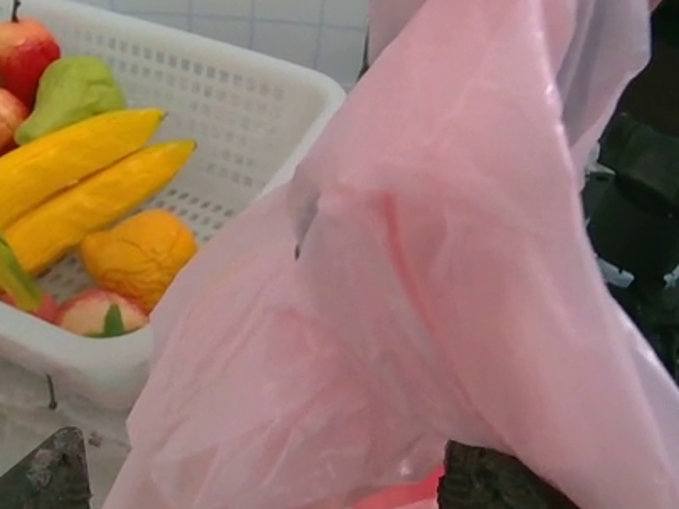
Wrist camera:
Looking at the white basket at 126,367, would the fake fruits at 42,190 have to come closer to the camera or go farther from it to end up there?
closer
Comparing the gripper with the white basket at 126,367, is the gripper the one farther to the right? Answer yes or no.
yes
Which direction, right or left, takes the gripper farther from the fake fruits at 42,190?
right
Given the white basket at 126,367, is the fake fruits at 42,190 down or up from it in the picture?
up
